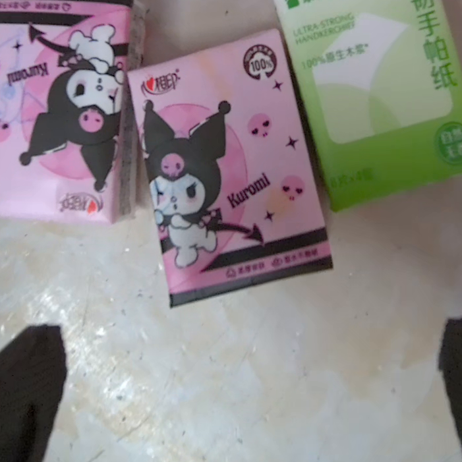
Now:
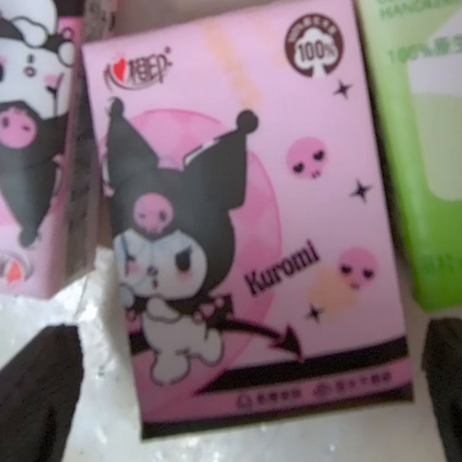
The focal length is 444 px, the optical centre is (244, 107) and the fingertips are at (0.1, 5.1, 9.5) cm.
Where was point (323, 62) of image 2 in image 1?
[265, 70]
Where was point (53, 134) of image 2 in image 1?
[113, 123]
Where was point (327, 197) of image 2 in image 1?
[272, 147]
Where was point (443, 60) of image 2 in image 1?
[331, 64]
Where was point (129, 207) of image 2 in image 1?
[158, 162]
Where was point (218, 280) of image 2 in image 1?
[212, 201]
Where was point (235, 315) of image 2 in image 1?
[223, 220]
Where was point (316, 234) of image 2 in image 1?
[267, 169]
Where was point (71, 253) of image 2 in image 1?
[122, 201]
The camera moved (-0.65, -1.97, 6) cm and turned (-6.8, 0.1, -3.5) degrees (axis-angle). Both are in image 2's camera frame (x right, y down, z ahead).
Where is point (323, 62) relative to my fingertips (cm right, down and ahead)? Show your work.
Same point in image 1: (265, 70)
Lens distortion: small
Corrected for the turn = (265, 70) rotated by (6.8, -0.1, 3.5) degrees = (268, 18)
Parallax in x = 268 − 323 = -55 px
Pixels from centre = 268 − 244 = 24 px
Depth = (focal length × move right − pixels from centre × move ahead) ÷ parallax = (444 × (-0.65) − 24 × 6) ÷ (-55) = (-288.6 − 144) ÷ (-55) = -432.6 ÷ (-55) = 7.9 cm
Right of the camera = (x − centre x) × depth ÷ focal length = (323 − 244) × 7.9 ÷ 444 = 1.4 cm
Down from the camera = (y − centre y) × depth ÷ focal length = (62 − 107) × 7.9 ÷ 444 = -0.8 cm
Offset = (right, down, depth) − fingertips = (1.4, -0.8, 7.9) − (0.1, 5.1, 9.5) = (1.3, -5.9, -1.6) cm
Between the fingers? no
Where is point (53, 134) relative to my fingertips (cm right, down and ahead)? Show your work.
Same point in image 1: (113, 123)
Lens distortion: small
Corrected for the turn = (113, 123) rotated by (6.8, -0.1, 3.5) degrees = (113, 62)
Parallax in y = 62 − 134 = -72 px
Pixels from centre = 62 − 107 = -45 px
Depth = (focal length × move down − pixels from centre × move ahead) ÷ parallax = (444 × (-1.97) − (-45) × 6) ÷ (-72) = (-874.68 − (-270)) ÷ (-72) = -604.68 ÷ (-72) = 8.4 cm
Right of the camera = (x − centre x) × depth ÷ focal length = (53 − 244) × 8.4 ÷ 444 = -3.6 cm
Down from the camera = (y − centre y) × depth ÷ focal length = (134 − 107) × 8.4 ÷ 444 = 0.5 cm
Offset = (right, down, depth) − fingertips = (-3.6, 0.5, 8.4) − (0.1, 5.1, 9.5) = (-3.7, -4.6, -1.1) cm
Between the fingers? no
